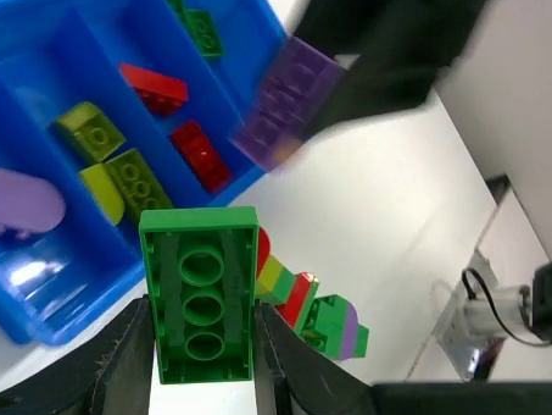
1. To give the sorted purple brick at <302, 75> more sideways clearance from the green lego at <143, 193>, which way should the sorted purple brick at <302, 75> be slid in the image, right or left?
right
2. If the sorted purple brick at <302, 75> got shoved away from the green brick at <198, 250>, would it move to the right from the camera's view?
yes
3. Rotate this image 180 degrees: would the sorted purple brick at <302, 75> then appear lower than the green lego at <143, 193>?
yes
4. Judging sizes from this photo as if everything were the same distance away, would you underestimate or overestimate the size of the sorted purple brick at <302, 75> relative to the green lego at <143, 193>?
overestimate
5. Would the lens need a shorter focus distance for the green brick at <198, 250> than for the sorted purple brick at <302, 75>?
yes
